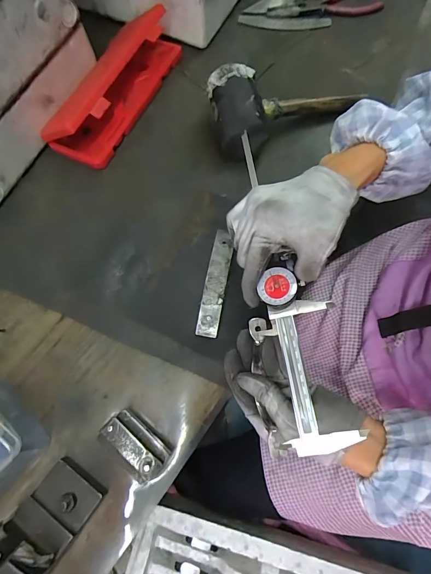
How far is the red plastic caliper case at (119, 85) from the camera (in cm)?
50.7
